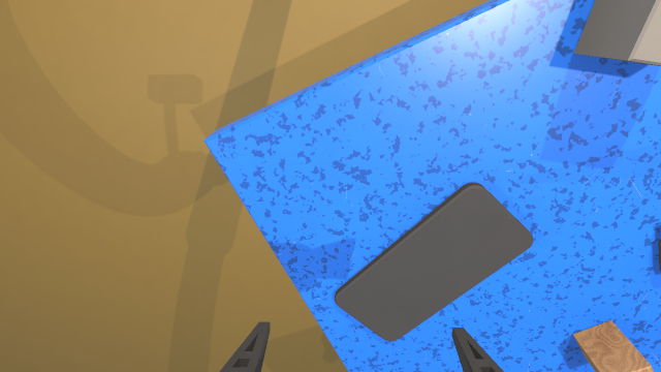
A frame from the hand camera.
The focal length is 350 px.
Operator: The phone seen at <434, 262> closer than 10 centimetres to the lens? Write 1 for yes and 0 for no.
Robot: 0
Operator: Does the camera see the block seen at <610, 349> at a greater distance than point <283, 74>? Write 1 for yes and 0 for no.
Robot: 0
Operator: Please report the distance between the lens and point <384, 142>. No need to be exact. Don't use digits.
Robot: Twenty-three centimetres.
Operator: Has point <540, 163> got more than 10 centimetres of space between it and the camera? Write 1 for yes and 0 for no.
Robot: 1
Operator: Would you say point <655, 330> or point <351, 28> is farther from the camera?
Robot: Point <351, 28>.
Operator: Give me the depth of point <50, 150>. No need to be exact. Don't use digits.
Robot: One hundred twenty-nine centimetres.
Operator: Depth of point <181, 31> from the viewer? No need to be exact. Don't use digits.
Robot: One hundred nine centimetres.
